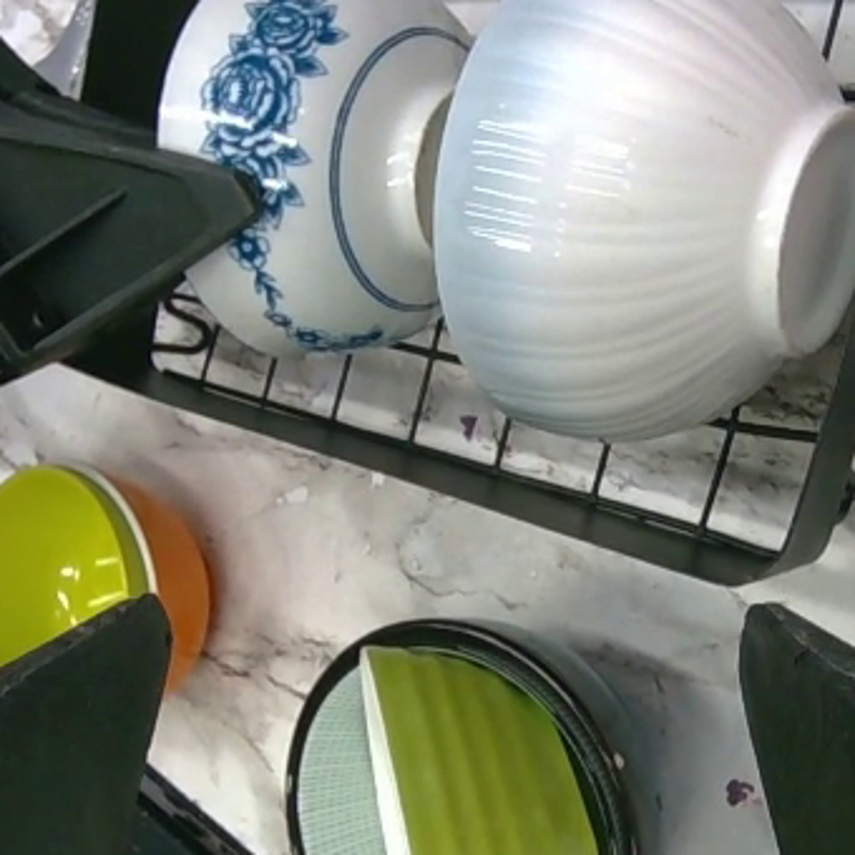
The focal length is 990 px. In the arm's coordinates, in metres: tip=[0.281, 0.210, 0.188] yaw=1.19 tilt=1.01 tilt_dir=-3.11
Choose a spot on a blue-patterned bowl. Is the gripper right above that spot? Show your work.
Blue-patterned bowl: pixel (313, 64)
Spot straight below the gripper: (762, 574)
Gap right in the image ≈ -0.078 m
Gap up in the image ≈ 0.128 m
Image right, in the arm's axes = (cos(yaw), sin(yaw)) = (cos(1.19), sin(1.19)) = (0.372, 0.928)
Image up, in the arm's axes = (-sin(yaw), cos(yaw)) = (-0.928, 0.372)
Move = gap right · image right + gap up · image up = -0.078 · (0.372, 0.928) + 0.128 · (-0.928, 0.372) = (-0.148, -0.025) m
New position = tip + move = (0.281, 0.210) + (-0.148, -0.025) = (0.133, 0.185) m
Distance to move = √((-0.148)² + (-0.025)²) = 0.150 m
Lined up (within 0.02 m)? 0.150 ≥ 0.02, so no
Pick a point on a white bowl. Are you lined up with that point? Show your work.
White bowl: pixel (660, 174)
Spot straight below the gripper: (762, 574)
Gap right in the image ≈ 0.012 m (measured parallel to the ground, though from here the point appears left of the landing spot)
Gap up in the image ≈ 0.082 m
Image right, in the arm's axes = (cos(yaw), sin(yaw)) = (cos(1.19), sin(1.19)) = (0.372, 0.928)
Image up, in the arm's axes = (-sin(yaw), cos(yaw)) = (-0.928, 0.372)
Move = gap right · image right + gap up · image up = 0.012 · (0.372, 0.928) + 0.082 · (-0.928, 0.372) = (-0.072, 0.042) m
New position = tip + move = (0.281, 0.210) + (-0.072, 0.042) = (0.209, 0.252) m
Distance to move = √((-0.072)² + 0.042²) = 0.083 m
Lined up (within 0.02 m)? 0.083 ≥ 0.02, so no
